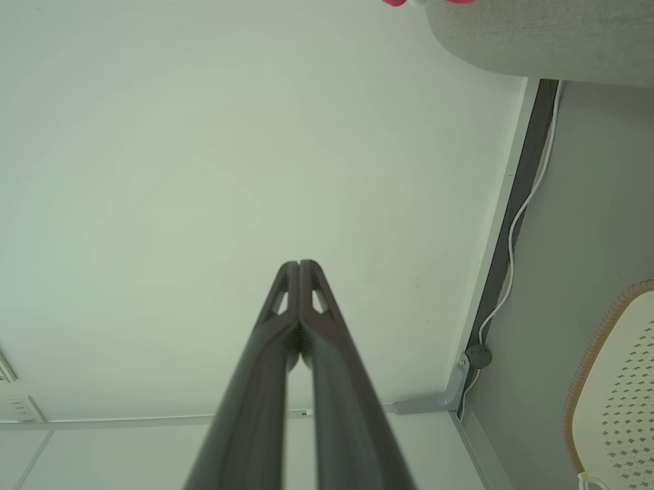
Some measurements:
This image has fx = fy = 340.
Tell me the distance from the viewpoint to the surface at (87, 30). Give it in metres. about 0.452 m
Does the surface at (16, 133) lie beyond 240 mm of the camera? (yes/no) yes
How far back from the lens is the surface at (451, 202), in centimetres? about 68.0 cm
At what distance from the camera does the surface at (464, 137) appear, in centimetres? about 62.0 cm
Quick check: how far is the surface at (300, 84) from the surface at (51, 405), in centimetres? about 101.3 cm
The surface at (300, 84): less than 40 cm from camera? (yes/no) no
